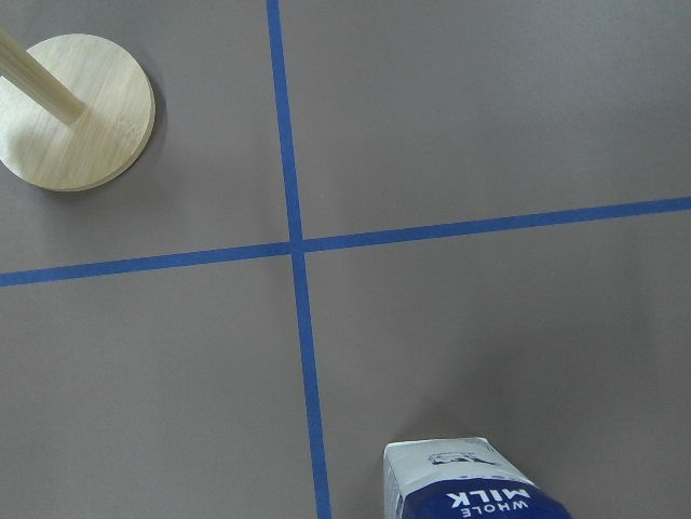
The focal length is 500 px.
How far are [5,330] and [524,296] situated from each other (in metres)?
0.391

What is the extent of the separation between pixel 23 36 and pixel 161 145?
0.153 m

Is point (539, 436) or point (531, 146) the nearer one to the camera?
point (539, 436)

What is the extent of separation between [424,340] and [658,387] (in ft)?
0.574

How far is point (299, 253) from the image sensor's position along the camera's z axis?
0.384 metres

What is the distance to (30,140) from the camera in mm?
385

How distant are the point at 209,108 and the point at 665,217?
0.367 metres

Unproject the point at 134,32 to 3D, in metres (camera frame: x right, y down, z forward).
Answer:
(-0.173, -0.188, 0.410)

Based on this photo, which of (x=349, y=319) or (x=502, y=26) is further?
(x=502, y=26)

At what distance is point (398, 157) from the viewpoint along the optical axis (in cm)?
39.4

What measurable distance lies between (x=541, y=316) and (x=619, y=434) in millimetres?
100

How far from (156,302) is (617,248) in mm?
353

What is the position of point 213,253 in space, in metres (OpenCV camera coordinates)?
(-0.101, -0.007, 0.384)

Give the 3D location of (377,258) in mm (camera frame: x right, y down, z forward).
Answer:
(24, -3, 383)

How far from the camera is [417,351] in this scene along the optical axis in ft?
1.224

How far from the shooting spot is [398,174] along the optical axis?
0.392 meters

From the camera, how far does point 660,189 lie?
0.390m

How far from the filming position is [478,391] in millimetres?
369

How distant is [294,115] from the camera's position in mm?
399

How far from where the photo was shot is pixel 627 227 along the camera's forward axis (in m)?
0.386

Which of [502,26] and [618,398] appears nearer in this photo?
[618,398]
